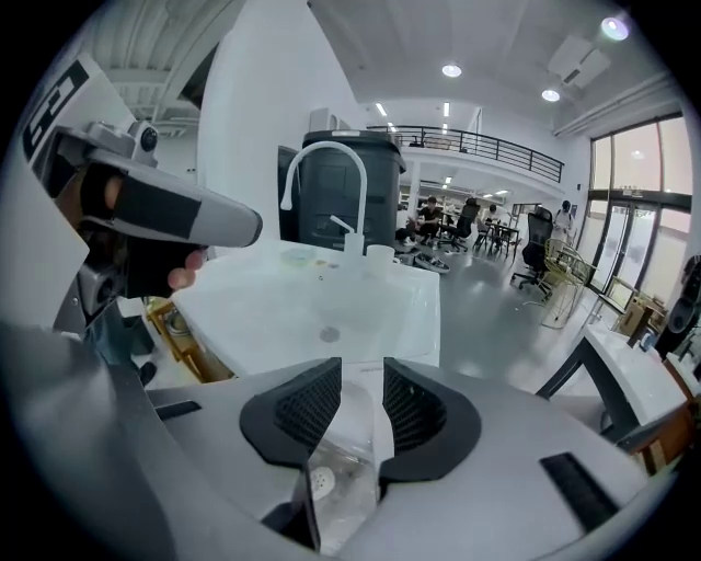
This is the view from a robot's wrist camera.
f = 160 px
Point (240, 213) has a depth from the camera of 7 centimeters.
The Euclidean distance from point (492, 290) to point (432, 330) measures 198 centimeters.
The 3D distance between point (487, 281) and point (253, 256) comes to 246 centimeters.
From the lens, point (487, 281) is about 185 centimeters away.
